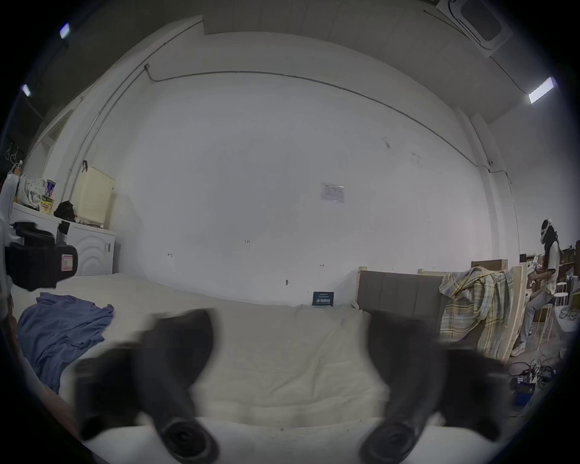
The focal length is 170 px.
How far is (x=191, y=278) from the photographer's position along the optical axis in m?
1.182

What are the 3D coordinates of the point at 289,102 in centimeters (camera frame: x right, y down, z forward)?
(-0.1, -144.9, 156.5)

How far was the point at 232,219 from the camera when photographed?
4.273 feet

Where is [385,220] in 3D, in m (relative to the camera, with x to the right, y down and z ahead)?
(0.924, -0.117, 1.505)

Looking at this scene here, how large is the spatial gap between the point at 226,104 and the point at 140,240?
1633 mm

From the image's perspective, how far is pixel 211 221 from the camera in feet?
4.188

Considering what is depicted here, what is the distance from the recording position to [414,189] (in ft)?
5.376

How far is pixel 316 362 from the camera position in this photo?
0.459 m

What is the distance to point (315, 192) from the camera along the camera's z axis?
4.713 feet

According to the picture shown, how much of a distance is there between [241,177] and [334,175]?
32.79 inches

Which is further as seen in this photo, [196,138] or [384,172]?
[384,172]

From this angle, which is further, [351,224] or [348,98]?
[348,98]

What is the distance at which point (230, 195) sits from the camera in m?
1.329

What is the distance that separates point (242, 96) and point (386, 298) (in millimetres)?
2316

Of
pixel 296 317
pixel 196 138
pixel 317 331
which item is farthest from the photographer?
pixel 196 138

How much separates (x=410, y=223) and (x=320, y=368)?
172.7 cm

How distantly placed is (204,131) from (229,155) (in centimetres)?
43.9

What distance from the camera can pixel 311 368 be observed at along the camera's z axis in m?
0.428

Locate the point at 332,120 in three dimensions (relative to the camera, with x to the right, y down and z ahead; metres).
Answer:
(0.470, -1.238, 1.605)

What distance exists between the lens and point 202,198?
1291 millimetres

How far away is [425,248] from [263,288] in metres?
1.775

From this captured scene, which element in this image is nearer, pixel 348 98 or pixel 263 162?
pixel 263 162

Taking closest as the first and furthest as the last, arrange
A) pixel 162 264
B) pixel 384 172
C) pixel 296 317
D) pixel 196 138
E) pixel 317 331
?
pixel 317 331
pixel 296 317
pixel 162 264
pixel 196 138
pixel 384 172
